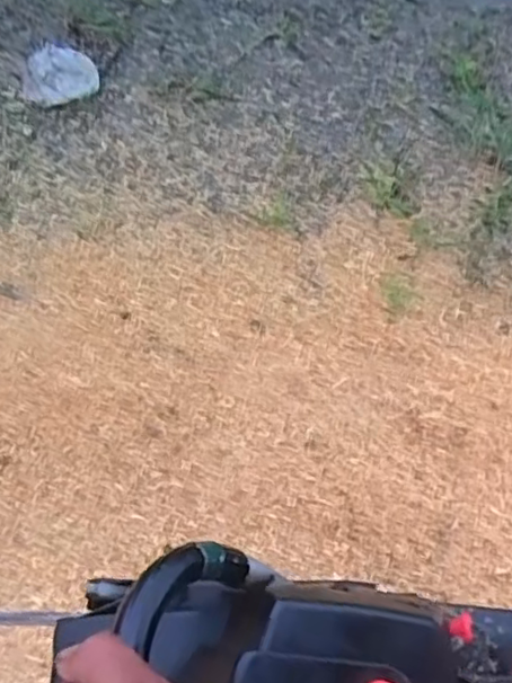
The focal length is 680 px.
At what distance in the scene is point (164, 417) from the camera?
94.0 centimetres

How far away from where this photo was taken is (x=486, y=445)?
40.32 inches

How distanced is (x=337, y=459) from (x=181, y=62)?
824 millimetres

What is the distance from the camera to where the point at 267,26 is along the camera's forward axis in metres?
1.382

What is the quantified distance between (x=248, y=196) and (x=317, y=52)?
16.33 inches

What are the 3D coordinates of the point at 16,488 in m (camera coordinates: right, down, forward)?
(-0.311, 0.191, 0.871)

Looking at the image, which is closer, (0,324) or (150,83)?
(0,324)

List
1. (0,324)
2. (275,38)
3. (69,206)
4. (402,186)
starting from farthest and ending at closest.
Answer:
(275,38) > (402,186) > (69,206) > (0,324)

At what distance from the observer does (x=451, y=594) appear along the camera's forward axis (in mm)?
863

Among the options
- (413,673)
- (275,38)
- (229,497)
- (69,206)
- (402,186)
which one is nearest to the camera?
(413,673)

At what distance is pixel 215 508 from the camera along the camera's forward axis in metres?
0.885

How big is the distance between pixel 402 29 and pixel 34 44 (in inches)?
29.30

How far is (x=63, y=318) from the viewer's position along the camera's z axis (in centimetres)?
101.7

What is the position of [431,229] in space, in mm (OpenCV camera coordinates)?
(306, -195, 1197)

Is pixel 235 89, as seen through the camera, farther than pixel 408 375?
Yes

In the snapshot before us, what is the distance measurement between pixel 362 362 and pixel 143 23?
817mm

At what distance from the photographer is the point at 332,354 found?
1.058 m

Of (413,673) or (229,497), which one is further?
(229,497)

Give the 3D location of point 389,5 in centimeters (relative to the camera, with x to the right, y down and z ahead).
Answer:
(28.7, -72.2, 149.4)

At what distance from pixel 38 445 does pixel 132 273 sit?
1.025ft

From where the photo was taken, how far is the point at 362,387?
1.041 metres

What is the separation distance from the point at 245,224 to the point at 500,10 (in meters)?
0.944

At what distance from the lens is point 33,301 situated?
3.359 feet
